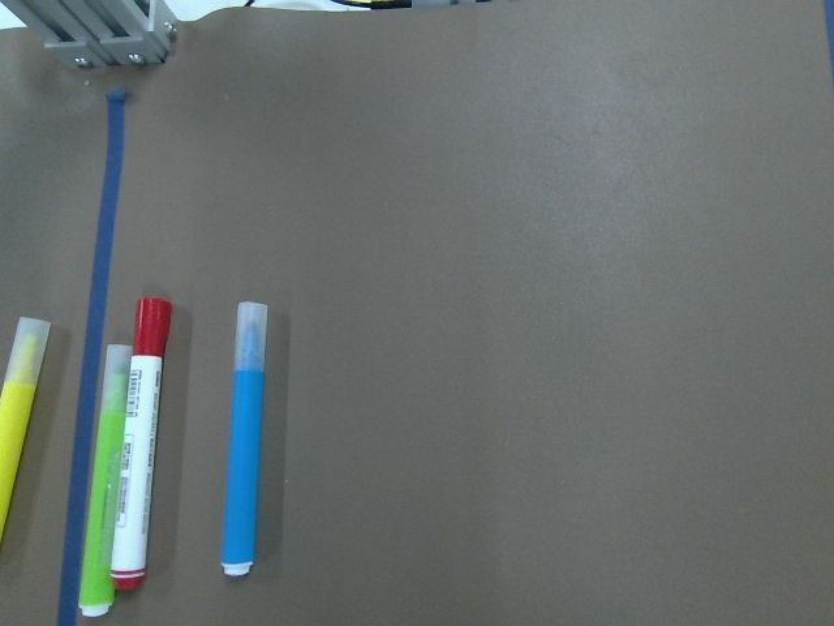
The yellow pen at pixel (33, 331) is the target; the vertical direction the green pen at pixel (97, 594) needs to travel in the image is up.
the location of the red cap at pixel (151, 309) relative to the yellow pen at pixel (33, 331), in camera left/right, up/down, forward/back: 7.2 cm to the right, 1.2 cm up and 1.3 cm back
To be horizontally centred in the photo, the green pen at pixel (97, 594) would need to move right.
